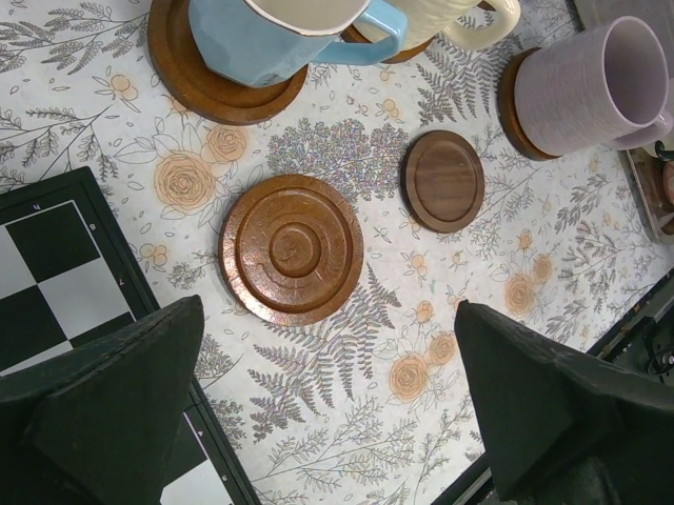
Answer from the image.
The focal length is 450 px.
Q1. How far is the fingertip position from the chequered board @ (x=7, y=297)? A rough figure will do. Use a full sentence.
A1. Measured at the fingertips, my distance to the chequered board @ (x=7, y=297) is 20 cm.

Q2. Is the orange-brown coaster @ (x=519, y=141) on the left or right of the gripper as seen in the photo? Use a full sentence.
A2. Relative to the end effector, the orange-brown coaster @ (x=519, y=141) falls on the right.

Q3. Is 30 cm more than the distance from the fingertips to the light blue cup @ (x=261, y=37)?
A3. yes

